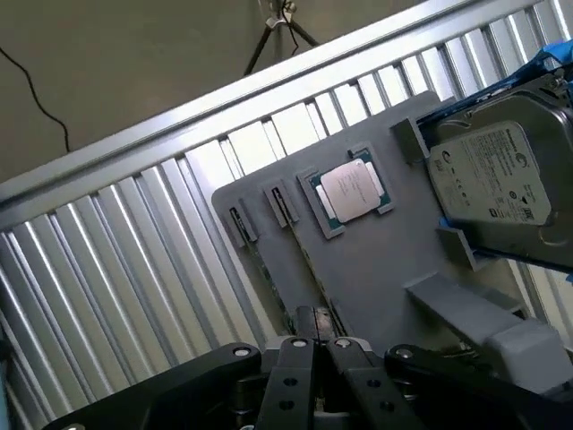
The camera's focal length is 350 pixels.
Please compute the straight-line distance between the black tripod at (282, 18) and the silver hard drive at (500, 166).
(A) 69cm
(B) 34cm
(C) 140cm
A
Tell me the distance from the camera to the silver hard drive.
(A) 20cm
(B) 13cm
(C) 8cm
A
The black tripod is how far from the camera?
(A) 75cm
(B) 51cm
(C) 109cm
A
